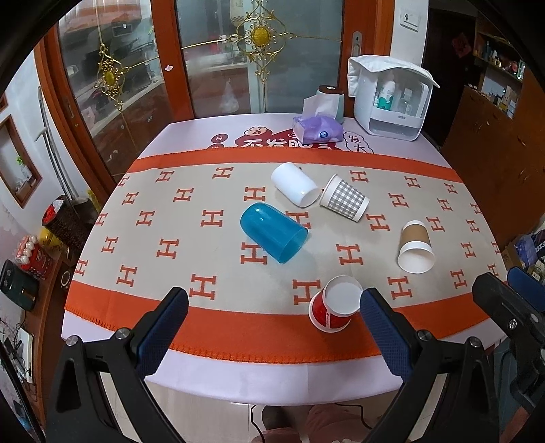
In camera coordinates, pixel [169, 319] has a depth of 87mm.
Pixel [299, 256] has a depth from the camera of 355mm.
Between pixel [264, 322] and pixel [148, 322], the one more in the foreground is pixel [148, 322].
